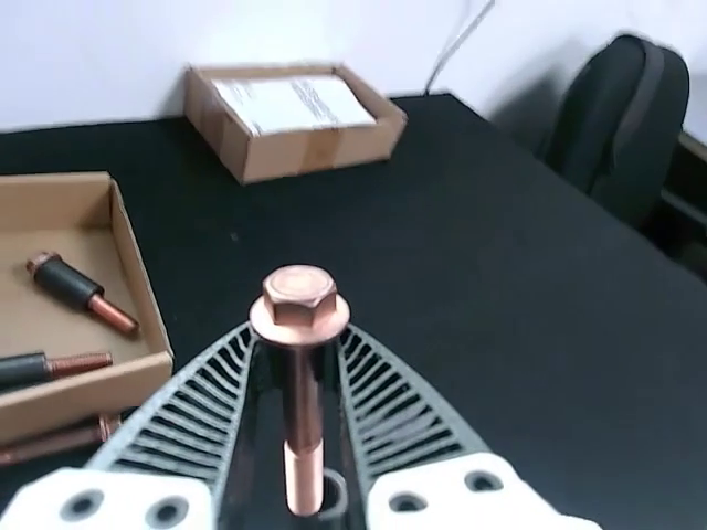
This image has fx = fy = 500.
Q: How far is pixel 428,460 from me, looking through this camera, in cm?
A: Relative to the camera, pixel 428,460 sits at a depth of 8.2 centimeters.
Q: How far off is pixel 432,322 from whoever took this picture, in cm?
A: From where the picture was taken, pixel 432,322 is about 36.5 centimeters away.
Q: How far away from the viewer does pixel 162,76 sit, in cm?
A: The z-distance from the camera to pixel 162,76 is 44.5 centimeters.
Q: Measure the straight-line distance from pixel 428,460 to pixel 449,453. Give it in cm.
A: The Euclidean distance from pixel 428,460 to pixel 449,453 measures 0.4 centimeters.
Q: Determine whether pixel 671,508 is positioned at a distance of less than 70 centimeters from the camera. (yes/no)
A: Yes.
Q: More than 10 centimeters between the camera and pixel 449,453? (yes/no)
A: No.
